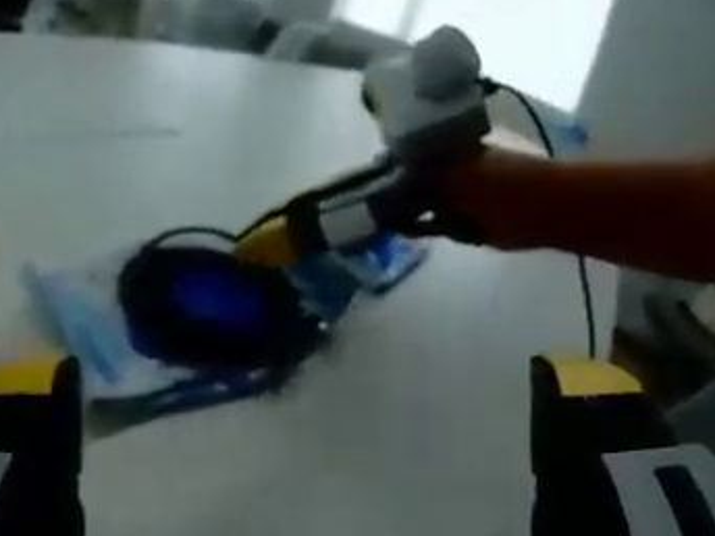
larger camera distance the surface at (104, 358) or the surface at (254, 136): surface at (254, 136)
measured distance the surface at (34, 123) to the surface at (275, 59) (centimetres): 111
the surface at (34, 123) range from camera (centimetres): 39
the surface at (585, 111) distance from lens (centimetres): 200
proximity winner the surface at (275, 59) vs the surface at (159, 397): surface at (159, 397)
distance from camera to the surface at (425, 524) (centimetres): 21
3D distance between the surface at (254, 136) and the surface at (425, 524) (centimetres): 55
